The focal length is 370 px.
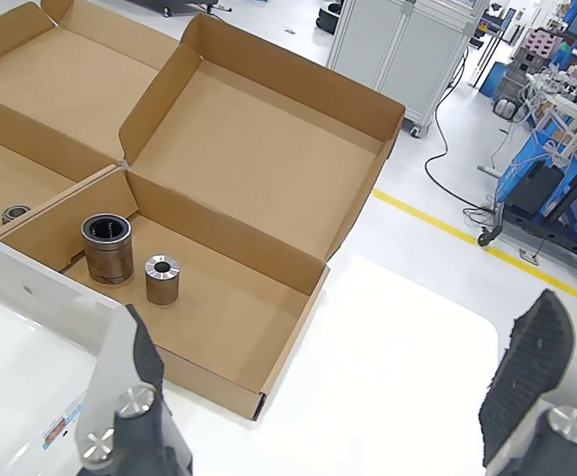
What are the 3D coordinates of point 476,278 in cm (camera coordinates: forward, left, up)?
(163.7, -88.6, -18.8)

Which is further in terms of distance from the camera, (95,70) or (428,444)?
(95,70)

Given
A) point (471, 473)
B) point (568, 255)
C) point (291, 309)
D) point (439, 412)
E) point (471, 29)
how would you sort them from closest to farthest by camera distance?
1. point (471, 473)
2. point (439, 412)
3. point (291, 309)
4. point (568, 255)
5. point (471, 29)

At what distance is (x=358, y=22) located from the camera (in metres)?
2.594

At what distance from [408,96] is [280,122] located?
2549mm

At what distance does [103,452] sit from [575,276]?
244.8 centimetres

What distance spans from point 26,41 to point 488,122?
3.951 meters

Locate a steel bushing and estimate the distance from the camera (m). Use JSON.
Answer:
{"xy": [161, 278], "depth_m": 0.434}

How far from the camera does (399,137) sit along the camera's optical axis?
2.706 m

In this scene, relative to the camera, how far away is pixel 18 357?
38.5 centimetres

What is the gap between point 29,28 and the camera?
67.5 cm

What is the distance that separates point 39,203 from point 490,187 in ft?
8.572

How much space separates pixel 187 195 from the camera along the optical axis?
52.0 cm

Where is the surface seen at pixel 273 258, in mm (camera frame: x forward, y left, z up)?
(514, 22, -29)

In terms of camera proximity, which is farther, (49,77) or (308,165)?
(49,77)

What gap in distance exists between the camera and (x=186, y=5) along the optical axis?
3.380 m

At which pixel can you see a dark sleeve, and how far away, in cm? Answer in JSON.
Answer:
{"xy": [108, 246], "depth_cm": 43.3}

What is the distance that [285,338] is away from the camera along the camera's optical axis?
46.4 cm

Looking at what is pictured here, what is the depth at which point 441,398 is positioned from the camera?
434 millimetres
